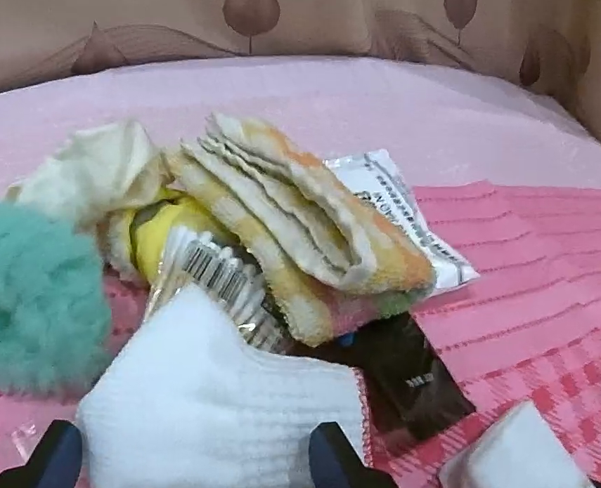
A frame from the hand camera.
Input: Compare the spot at pixel (x=466, y=64) with the spot at pixel (x=484, y=417): which one is closer to the camera?
Output: spot at pixel (x=484, y=417)
Input: Can you see whether the spot at pixel (x=114, y=451) or the spot at pixel (x=296, y=164) is farther from the camera?
Output: spot at pixel (x=296, y=164)
Input: distance from the spot at pixel (x=309, y=470) to the spot at pixel (x=466, y=64)? Use millimetres.
Output: 520
